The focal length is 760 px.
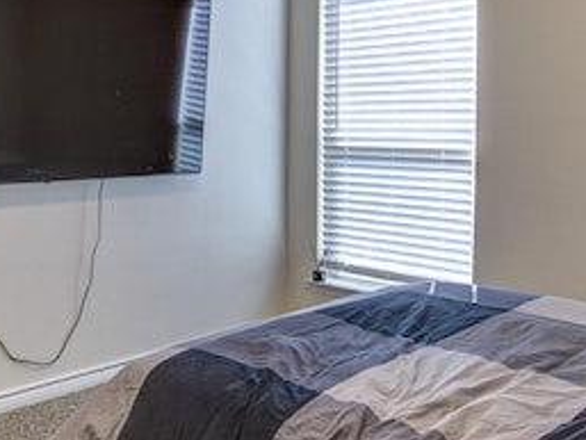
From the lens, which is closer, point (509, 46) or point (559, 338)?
point (559, 338)

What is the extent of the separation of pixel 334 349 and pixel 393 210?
1847 mm

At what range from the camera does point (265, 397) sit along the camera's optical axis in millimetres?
1528

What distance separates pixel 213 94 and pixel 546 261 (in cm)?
162

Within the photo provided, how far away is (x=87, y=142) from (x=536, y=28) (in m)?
1.83

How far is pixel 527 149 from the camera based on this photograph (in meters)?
3.10

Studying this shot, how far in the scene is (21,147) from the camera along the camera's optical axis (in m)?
2.66

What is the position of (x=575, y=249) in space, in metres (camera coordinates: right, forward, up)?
(1.11, 3.03, -0.11)

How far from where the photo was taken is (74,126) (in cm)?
281

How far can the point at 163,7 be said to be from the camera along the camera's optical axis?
3.07 m

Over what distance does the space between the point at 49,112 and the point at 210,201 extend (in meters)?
1.01

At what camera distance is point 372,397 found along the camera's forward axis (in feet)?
5.00

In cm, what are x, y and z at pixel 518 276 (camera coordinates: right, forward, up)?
(93, 319, -23)

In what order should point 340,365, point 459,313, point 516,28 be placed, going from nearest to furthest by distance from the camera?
point 340,365 < point 459,313 < point 516,28

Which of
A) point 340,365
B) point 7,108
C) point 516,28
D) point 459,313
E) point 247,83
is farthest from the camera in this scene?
point 247,83

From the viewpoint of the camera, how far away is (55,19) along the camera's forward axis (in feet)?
8.84

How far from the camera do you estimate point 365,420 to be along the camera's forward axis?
4.70 feet

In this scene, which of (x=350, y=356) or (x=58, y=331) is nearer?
(x=350, y=356)

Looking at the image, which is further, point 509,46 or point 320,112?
point 320,112

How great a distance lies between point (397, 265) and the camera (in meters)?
3.62

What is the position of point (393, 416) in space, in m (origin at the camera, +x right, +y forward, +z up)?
(0.19, 1.45, -0.36)

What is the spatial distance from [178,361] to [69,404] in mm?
1483

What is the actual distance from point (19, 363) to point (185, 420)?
5.30 feet
